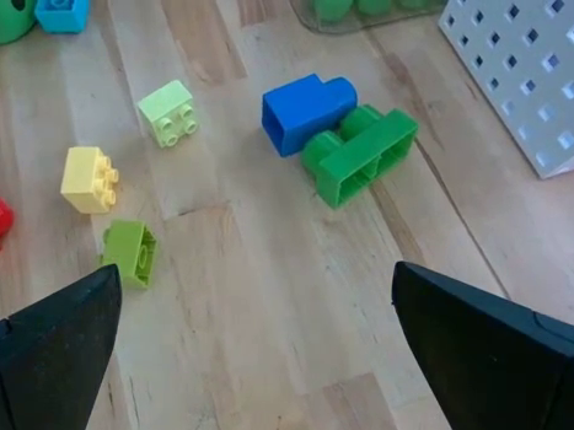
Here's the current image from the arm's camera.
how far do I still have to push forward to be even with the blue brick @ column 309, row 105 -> 16.2 cm
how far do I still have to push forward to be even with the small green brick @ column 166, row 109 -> 16.6 cm
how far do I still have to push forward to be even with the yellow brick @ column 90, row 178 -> 13.6 cm
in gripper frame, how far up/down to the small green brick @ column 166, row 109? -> up 3.1 cm
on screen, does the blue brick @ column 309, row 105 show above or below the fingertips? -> above
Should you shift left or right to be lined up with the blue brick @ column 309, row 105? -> right
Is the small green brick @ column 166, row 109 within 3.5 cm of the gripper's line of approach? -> no
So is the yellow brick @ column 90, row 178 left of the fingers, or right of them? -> left
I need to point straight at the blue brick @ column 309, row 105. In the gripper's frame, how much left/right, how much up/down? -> right 3.8 cm; up 3.5 cm
